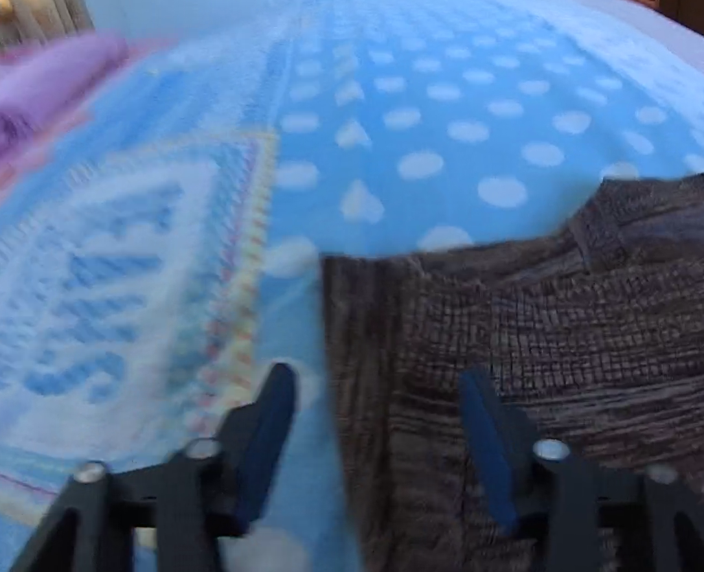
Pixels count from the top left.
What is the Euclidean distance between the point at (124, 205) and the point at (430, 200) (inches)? around 8.8 inches
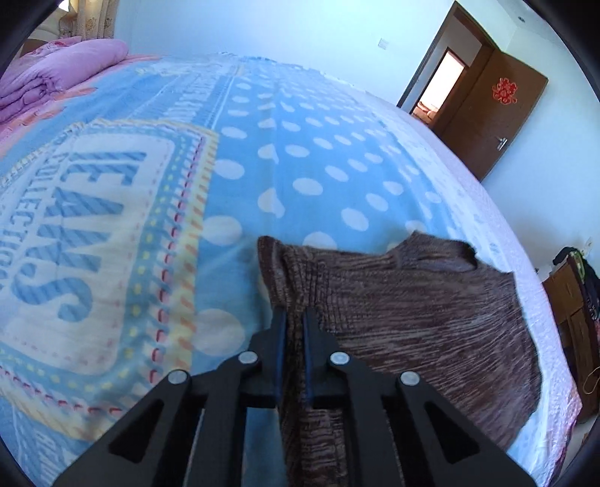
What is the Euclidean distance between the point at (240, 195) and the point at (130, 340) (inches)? around 5.4 inches
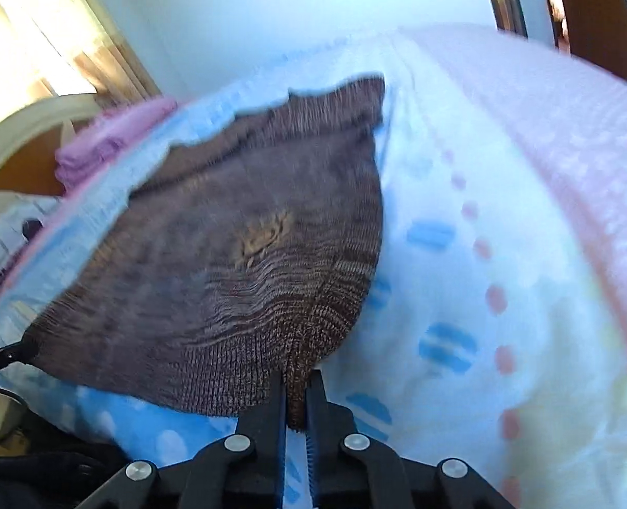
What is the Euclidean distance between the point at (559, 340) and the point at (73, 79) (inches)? around 79.5 inches
